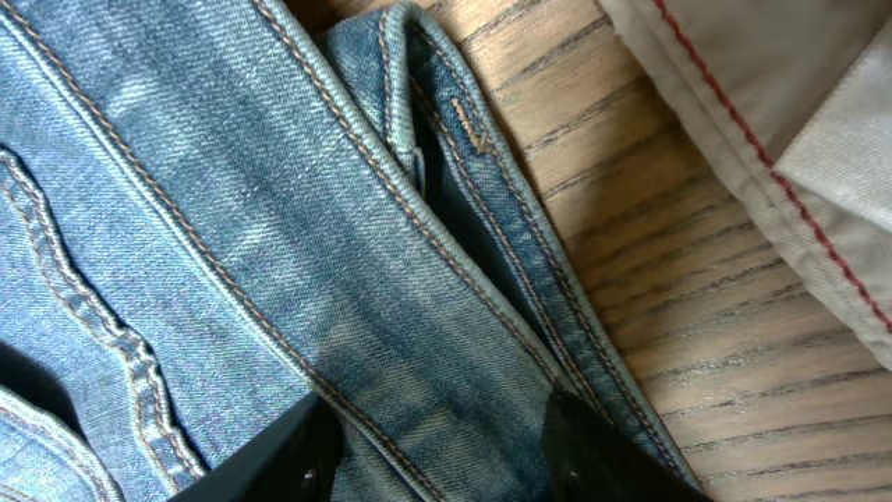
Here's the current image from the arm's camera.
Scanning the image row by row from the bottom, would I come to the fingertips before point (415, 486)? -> Nope.
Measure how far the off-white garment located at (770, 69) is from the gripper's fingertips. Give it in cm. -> 8.3 cm.
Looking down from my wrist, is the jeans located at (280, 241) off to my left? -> Yep.
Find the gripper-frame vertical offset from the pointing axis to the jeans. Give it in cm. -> Up: 3.6 cm.
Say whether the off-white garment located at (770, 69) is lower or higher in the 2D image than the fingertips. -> Higher.
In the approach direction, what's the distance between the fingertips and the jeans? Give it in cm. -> 0.8 cm.
